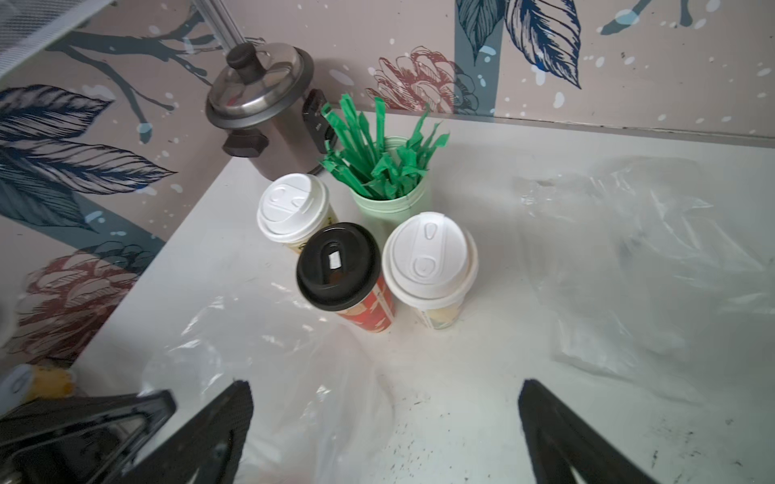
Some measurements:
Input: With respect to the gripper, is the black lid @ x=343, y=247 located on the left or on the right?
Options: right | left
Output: left
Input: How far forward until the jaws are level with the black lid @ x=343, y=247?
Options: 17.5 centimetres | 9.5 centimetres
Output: 17.5 centimetres
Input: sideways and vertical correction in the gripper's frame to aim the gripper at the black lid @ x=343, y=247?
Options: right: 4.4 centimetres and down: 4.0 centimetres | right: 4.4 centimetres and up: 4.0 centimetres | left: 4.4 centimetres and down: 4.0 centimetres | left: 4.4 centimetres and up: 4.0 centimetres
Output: left: 4.4 centimetres and down: 4.0 centimetres
